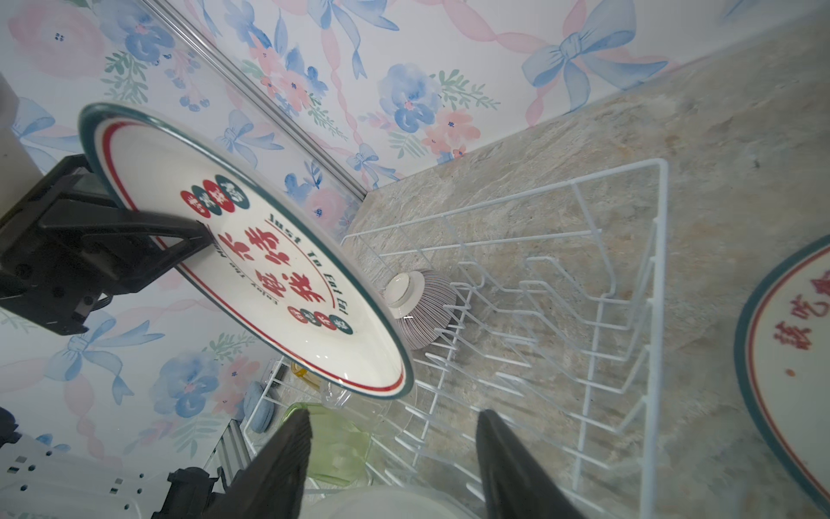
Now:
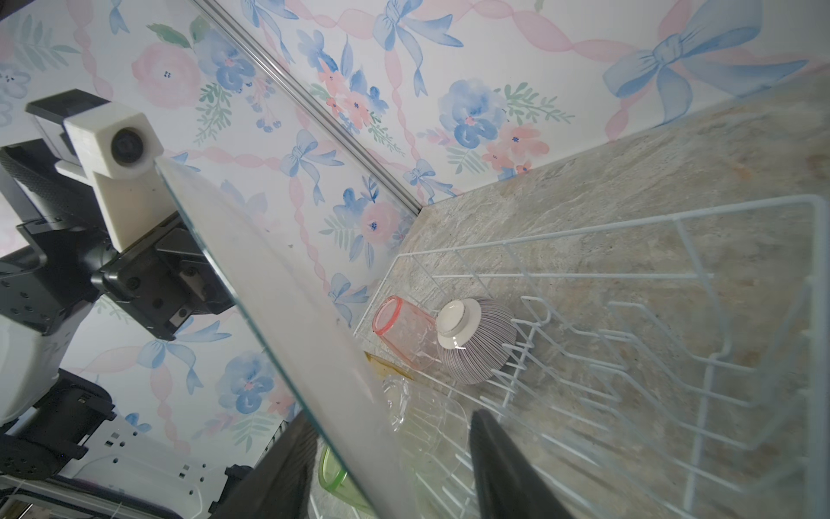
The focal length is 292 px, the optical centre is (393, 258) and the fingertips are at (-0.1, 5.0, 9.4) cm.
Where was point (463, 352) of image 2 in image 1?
[410, 320]
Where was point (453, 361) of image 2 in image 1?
[401, 330]
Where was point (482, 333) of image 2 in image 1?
[426, 301]
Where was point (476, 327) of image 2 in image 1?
[420, 295]
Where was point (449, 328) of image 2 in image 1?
[396, 298]
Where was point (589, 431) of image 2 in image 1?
[517, 372]
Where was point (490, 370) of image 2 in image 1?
[434, 332]
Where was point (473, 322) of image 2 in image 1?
[417, 291]
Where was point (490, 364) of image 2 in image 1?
[433, 327]
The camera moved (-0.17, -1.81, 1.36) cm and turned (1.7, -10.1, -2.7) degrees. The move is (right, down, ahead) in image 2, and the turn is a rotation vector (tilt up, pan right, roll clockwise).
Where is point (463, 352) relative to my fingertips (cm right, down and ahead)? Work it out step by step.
Match in image 1: (410, 320)
Lens distortion: small
Without the rotation = (410, 320) rotated by (-1.7, 10.1, 2.7) degrees = (460, 333)
Shift in y = 333 - 352 = -19 px
Pixels from centre = 333 - 258 = 75 px
Depth = (focal length * move down - pixels from centre * move ahead) / shift = (292 * (-1.81) - 75 * 1.36) / (-19) = (-528.52 - 102) / (-19) = -630.52 / (-19) = 33.2 cm
Right of the camera: about 8.0 cm
Down from the camera: about 10.0 cm
From the fingertips = (right, down, depth) - fingertips = (8.0, 10.0, 33.2) - (-0.1, 5.0, 9.4) = (8.1, 5.0, 23.8) cm
Between the fingers? no
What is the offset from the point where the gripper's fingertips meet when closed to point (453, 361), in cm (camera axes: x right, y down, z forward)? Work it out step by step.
Match in image 1: (401, 330)
Lens distortion: small
Without the rotation = (401, 330) rotated by (-1.7, 10.1, 2.7) degrees = (450, 342)
Shift in y = 342 - 361 = -19 px
Pixels from centre = 342 - 258 = 84 px
Depth = (focal length * move down - pixels from centre * move ahead) / shift = (292 * (-1.81) - 84 * 1.36) / (-19) = (-528.52 - 114.24) / (-19) = -642.76 / (-19) = 33.8 cm
Right of the camera: about 7.0 cm
Down from the camera: about 11.2 cm
From the fingertips = (right, down, depth) - fingertips = (7.0, 11.2, 33.8) - (-0.1, 5.0, 9.4) = (7.1, 6.2, 24.4) cm
Between the fingers? no
